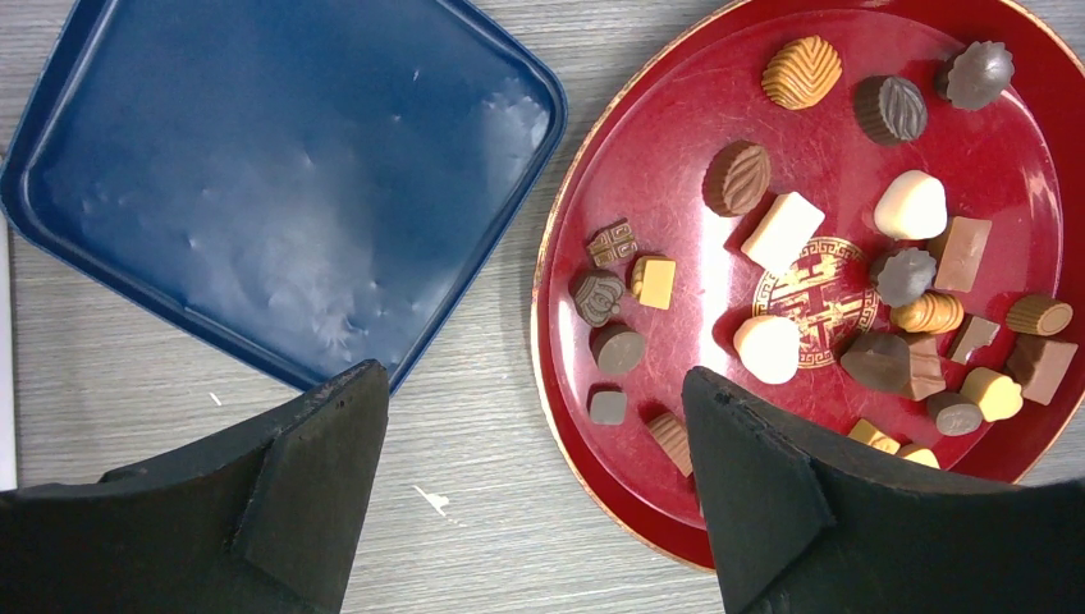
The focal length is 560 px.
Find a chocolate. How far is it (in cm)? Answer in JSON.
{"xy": [958, 246], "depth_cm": 27.0}
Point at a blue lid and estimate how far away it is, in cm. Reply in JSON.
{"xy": [280, 152], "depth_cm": 24.4}
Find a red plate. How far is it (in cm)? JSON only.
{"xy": [691, 105], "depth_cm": 25.7}
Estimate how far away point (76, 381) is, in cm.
26.1
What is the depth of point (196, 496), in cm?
6.7
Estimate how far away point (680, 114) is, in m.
0.257
